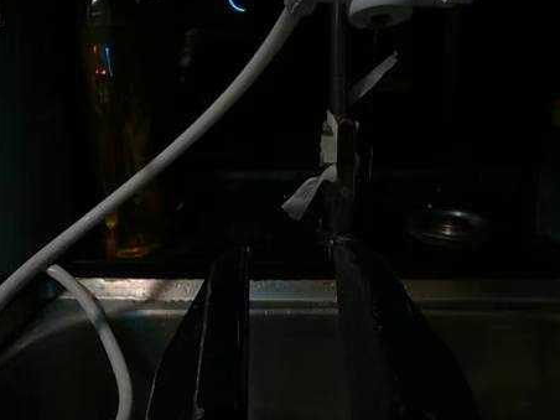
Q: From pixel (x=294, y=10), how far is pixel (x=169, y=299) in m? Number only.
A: 0.256
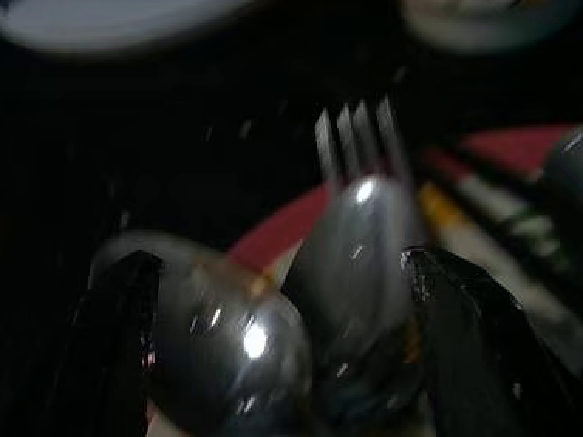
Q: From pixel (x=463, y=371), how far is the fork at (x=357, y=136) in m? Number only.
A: 0.136
